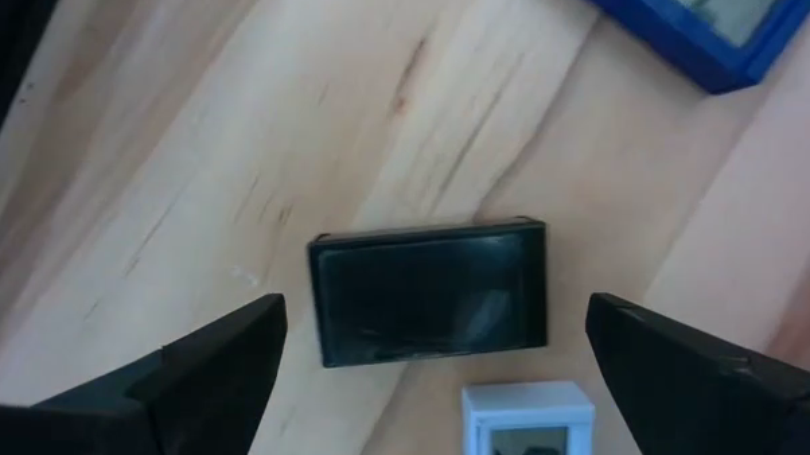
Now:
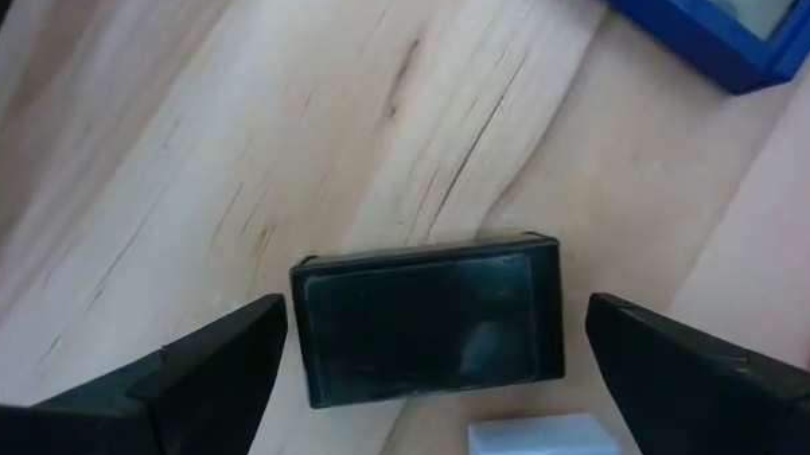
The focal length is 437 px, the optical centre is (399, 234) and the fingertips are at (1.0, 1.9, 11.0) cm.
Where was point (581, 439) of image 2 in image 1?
[563, 402]
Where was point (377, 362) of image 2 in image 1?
[382, 328]
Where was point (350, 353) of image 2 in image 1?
[359, 318]
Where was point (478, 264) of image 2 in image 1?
[474, 243]
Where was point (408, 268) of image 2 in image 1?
[411, 245]
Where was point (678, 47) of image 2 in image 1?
[663, 50]
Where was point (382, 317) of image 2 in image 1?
[388, 287]
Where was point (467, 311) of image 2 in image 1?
[462, 284]
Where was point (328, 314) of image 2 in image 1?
[340, 284]
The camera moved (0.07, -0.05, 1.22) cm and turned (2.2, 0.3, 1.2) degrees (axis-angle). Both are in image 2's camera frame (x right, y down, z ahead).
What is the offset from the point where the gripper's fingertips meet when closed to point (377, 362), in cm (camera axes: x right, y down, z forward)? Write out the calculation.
Same point in image 1: (382, 328)
Lens distortion: small
Without the rotation = (382, 328) rotated by (-2.2, -0.3, -1.2) degrees = (382, 346)
Shift in y = 346 − 362 = -16 px
Pixels from centre = 346 − 234 = 112 px
Depth = (focal length × move down − pixels from centre × move ahead) ÷ shift = (437 × (-0.05) − 112 × 1.22) ÷ (-16) = (-21.85 − 136.64) ÷ (-16) = -158.49 ÷ (-16) = 9.9 cm
Right of the camera = (x − centre x) × depth ÷ focal length = (377 − 399) × 9.9 ÷ 437 = -0.5 cm
Down from the camera = (y − centre y) × depth ÷ focal length = (362 − 234) × 9.9 ÷ 437 = 2.9 cm
Offset = (right, down, depth) − fingertips = (-0.5, 2.9, 9.9) − (1.0, 1.9, 11.0) = (-1.5, 1.0, -1.1) cm
If I closed now, would that point be between the fingertips? yes
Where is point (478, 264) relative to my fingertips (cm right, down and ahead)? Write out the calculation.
Same point in image 1: (474, 243)
Lens distortion: small
Without the rotation = (474, 243) rotated by (-2.2, -0.3, -1.2) degrees = (472, 258)
Shift in x = 472 − 478 = -6 px, too small to triangulate
Estimated depth ≈ 9.6 cm
Right of the camera = (x − centre x) × depth ÷ focal length = (478 − 399) × 9.6 ÷ 437 = 1.7 cm
Down from the camera = (y − centre y) × depth ÷ focal length = (264 − 234) × 9.6 ÷ 437 = 0.7 cm
Offset = (right, down, depth) − fingertips = (1.7, 0.7, 9.6) − (1.0, 1.9, 11.0) = (0.7, -1.2, -1.4) cm
If I closed now, would that point be between the fingertips? maybe
